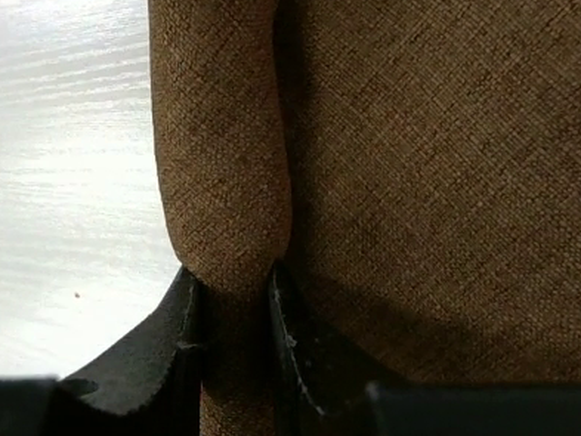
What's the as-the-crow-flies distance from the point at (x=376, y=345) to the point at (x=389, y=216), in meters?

Estimated: 0.032 m.

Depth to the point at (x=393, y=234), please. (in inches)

Roughly 5.2 in from the viewpoint.

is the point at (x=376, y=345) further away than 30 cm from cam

No

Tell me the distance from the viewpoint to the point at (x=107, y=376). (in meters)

I'd estimate 0.081 m.

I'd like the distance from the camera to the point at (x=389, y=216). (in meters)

Roughly 0.131 m from the viewpoint.

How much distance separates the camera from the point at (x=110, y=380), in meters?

Its depth is about 0.079 m.

